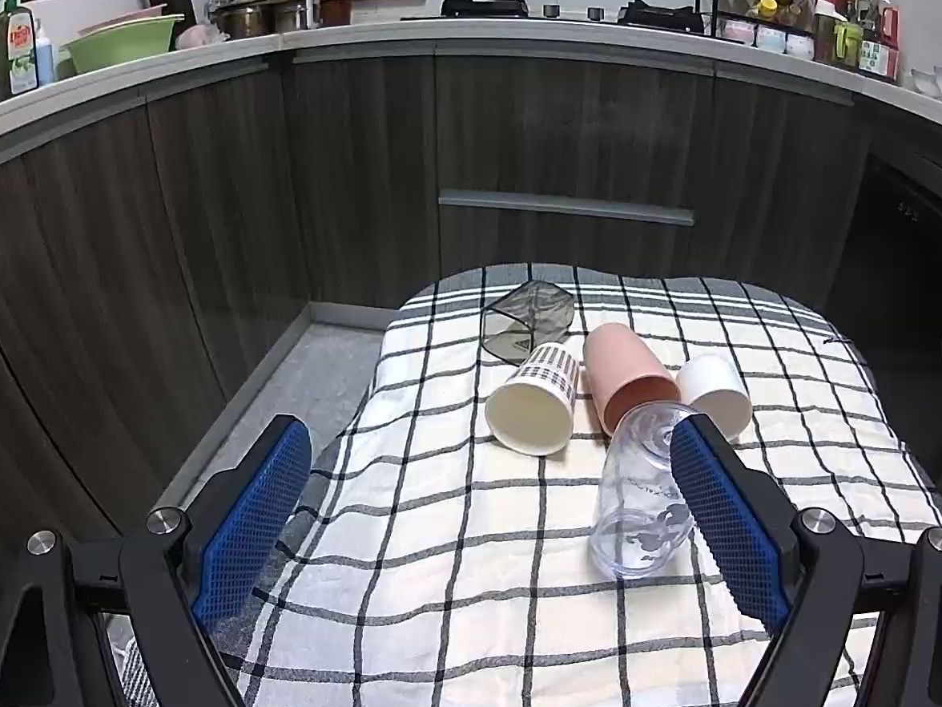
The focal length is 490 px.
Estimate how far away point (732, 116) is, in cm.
93.1
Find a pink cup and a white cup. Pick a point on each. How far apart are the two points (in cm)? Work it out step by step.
Pink cup: pixel (626, 377), depth ≈ 39.4 cm
White cup: pixel (529, 413), depth ≈ 39.1 cm
Offset in the image plane ≈ 8.6 cm
Depth offset = 39.4 - 39.1 = 0.3 cm
Total distance = √(offset in the image plane² + depth offset²) = √(8.6² + 0.3²) = 8.6 cm
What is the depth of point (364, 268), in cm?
127.1
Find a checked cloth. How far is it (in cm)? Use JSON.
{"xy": [431, 623], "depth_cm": 26.4}
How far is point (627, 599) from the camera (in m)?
0.279
